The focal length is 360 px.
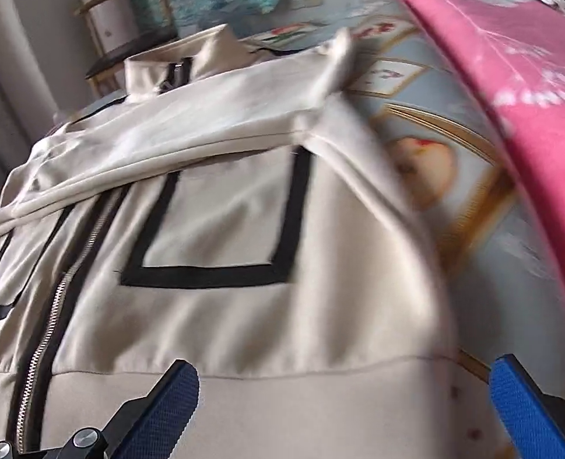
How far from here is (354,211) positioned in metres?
0.20

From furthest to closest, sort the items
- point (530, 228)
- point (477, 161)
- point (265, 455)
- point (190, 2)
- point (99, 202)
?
1. point (190, 2)
2. point (99, 202)
3. point (477, 161)
4. point (530, 228)
5. point (265, 455)

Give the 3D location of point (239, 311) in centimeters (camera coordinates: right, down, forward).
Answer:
(-2.3, 4.1, 18.0)

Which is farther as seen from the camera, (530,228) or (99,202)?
(99,202)

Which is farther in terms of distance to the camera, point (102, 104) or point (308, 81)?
point (102, 104)

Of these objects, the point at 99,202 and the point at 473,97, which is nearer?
the point at 473,97

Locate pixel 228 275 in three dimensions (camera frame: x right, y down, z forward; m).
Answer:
(-0.031, 0.025, 0.201)

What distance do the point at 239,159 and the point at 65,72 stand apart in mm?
1770

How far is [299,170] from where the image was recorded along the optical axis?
0.25 metres

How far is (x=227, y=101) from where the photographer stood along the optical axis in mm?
340

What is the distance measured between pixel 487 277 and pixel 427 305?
0.136 feet

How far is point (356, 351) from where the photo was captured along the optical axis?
142 millimetres

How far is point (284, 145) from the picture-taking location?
0.896 feet

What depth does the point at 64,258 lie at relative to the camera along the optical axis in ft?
0.86

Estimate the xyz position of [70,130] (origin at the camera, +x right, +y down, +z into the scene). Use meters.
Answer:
(-0.341, -0.161, 0.486)

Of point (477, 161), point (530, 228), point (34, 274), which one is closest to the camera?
point (530, 228)

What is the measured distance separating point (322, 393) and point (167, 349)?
8.5cm

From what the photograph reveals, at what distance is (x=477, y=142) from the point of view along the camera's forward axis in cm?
21.1

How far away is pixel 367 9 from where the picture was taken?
506 mm

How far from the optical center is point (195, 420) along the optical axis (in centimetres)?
14.2

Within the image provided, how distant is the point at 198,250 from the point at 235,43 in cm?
34.0

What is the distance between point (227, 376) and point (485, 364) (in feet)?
0.38

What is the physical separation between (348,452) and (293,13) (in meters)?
2.03
